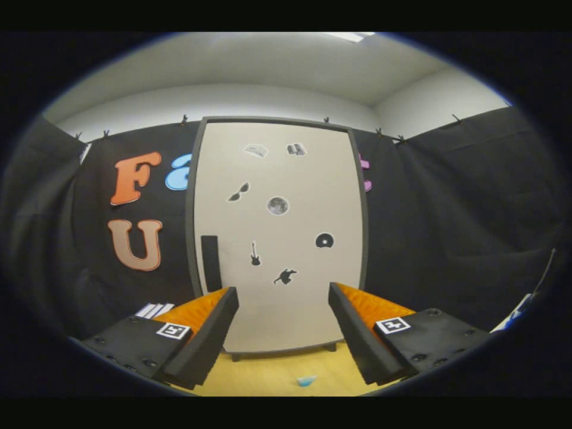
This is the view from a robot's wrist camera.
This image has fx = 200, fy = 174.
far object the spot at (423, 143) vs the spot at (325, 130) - The spot at (423, 143)
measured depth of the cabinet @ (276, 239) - 15.6 inches
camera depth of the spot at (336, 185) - 17.3 inches
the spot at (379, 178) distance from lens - 42.4 inches
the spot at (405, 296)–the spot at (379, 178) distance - 35.6 inches
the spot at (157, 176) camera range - 28.6 inches
